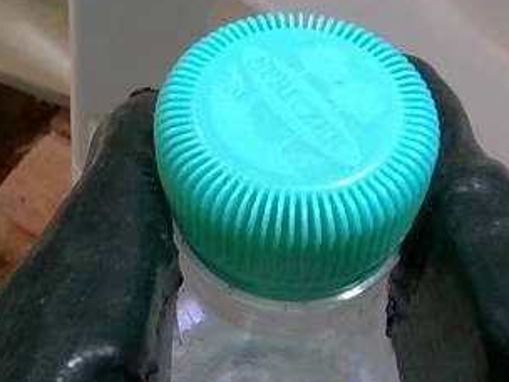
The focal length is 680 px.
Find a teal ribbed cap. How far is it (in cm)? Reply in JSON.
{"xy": [300, 126], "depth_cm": 7.2}
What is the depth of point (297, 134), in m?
0.072
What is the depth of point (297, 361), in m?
0.095
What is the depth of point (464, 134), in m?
0.078
